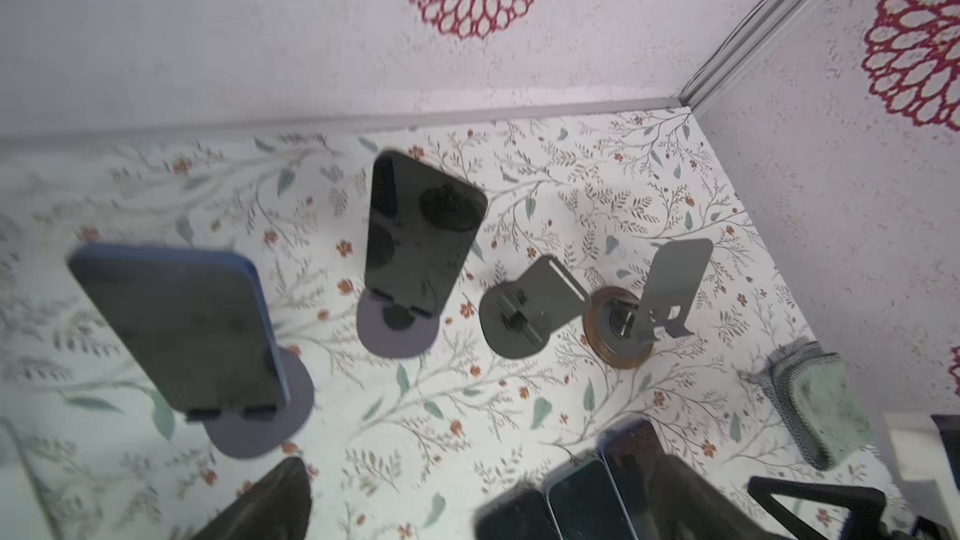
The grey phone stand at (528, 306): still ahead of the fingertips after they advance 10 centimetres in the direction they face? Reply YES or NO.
YES.
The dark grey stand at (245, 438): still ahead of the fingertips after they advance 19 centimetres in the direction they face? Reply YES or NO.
NO.
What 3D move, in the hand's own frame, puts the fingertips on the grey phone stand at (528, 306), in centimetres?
You'd move 3.5 centimetres right, 9.5 centimetres down and 22.9 centimetres forward.
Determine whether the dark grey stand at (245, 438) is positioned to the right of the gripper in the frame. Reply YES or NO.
NO.
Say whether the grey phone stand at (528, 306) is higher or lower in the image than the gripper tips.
The grey phone stand at (528, 306) is higher in the image.
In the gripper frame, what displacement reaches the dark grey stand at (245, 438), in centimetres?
In the end effector's own frame, reaching the dark grey stand at (245, 438) takes a move of 19.6 centimetres left, 15.5 centimetres down and 13.9 centimetres forward.
